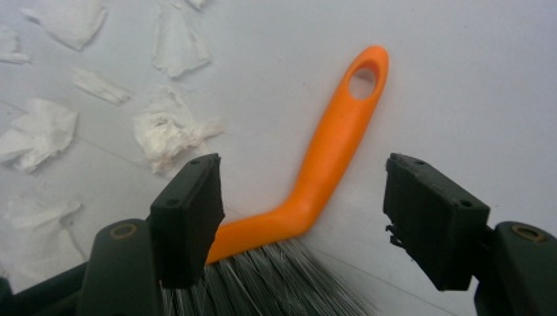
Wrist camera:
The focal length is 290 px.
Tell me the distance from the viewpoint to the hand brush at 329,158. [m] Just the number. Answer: 0.150
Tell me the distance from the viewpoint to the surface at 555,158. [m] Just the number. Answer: 0.156
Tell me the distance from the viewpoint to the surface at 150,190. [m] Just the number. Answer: 0.170
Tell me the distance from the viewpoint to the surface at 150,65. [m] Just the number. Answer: 0.185
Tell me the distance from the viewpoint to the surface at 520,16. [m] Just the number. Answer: 0.172
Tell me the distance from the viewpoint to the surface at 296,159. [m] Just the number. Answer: 0.167
